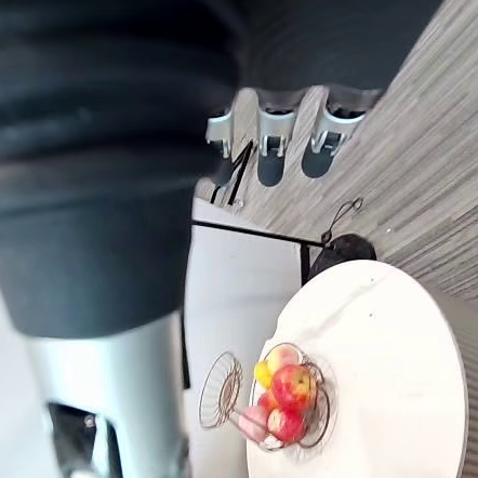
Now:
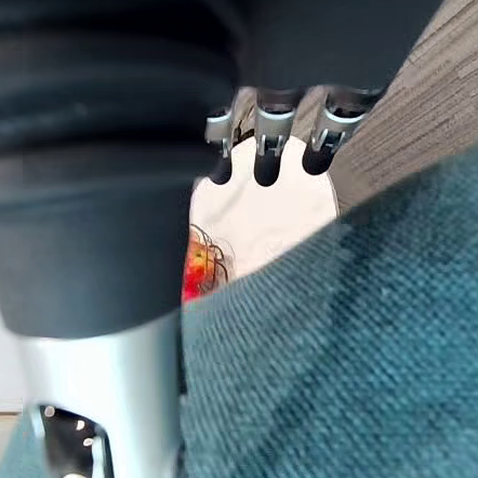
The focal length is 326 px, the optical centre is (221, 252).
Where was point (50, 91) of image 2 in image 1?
on the gripper
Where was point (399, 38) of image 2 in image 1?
on the gripper
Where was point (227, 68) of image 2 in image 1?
on the gripper
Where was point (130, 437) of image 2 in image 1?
moved
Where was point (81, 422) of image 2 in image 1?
moved
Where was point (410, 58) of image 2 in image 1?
out of view
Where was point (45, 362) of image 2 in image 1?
on the gripper
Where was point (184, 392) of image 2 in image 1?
on the gripper
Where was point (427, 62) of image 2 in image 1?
out of view
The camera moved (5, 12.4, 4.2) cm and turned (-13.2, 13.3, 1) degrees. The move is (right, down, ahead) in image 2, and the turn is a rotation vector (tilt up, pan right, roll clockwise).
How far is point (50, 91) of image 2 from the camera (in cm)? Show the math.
In image 1: it moves with the camera, so can't triangulate
Depth ≈ 4.8 cm
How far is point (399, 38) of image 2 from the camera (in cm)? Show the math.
In image 1: it moves with the camera, so can't triangulate
Depth ≈ 8.1 cm
